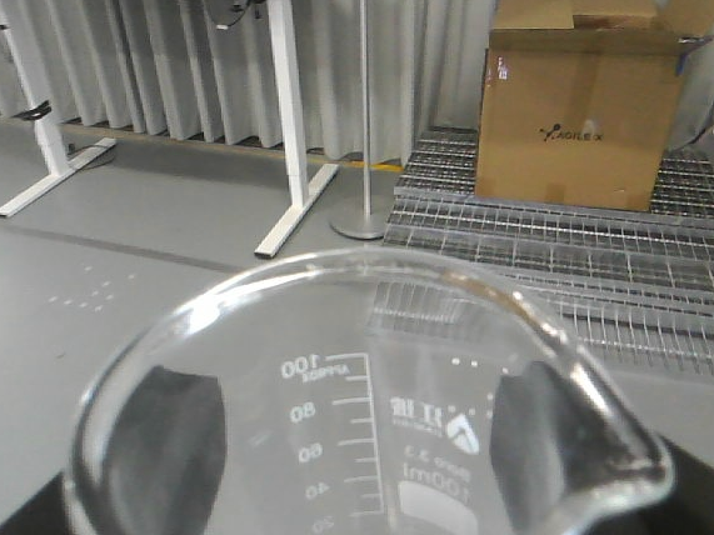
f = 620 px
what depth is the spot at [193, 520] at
10.3 cm

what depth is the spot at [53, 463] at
139.1 cm

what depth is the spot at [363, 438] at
12.3 cm

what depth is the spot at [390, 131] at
242.8 cm

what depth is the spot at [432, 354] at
11.7 cm

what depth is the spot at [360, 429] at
12.3 cm

